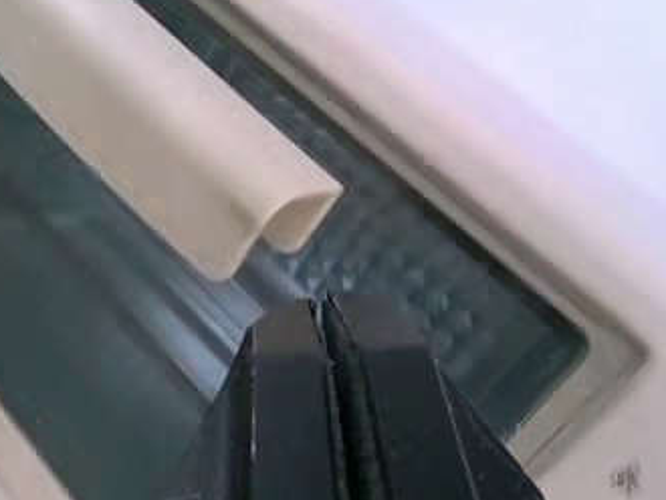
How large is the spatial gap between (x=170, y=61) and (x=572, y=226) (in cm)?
9.0

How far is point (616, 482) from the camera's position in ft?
0.56

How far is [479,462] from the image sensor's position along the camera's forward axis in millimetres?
67

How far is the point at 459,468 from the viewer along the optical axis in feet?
0.22

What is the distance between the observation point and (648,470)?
0.552 ft

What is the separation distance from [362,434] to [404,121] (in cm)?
11.9

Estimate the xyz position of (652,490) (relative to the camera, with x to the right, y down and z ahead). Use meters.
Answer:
(0.066, 0.050, 0.168)

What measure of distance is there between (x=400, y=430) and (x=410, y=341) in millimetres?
14

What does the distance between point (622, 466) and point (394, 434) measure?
122 millimetres

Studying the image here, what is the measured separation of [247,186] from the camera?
146 millimetres

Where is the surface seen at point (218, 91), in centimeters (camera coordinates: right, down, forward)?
(-2.3, -3.2, 16.2)

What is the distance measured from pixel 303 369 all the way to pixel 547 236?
0.11 meters

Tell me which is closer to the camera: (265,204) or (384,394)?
(384,394)

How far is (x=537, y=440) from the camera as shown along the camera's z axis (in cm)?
18.0

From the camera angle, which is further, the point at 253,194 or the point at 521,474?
the point at 253,194

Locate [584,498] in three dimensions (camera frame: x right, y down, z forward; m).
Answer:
(0.054, 0.054, 0.175)

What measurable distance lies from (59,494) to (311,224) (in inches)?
5.24

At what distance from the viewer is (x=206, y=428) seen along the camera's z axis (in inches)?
2.77

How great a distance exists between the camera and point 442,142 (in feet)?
0.57

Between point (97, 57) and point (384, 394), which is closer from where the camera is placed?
point (384, 394)

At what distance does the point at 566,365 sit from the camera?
0.580 ft
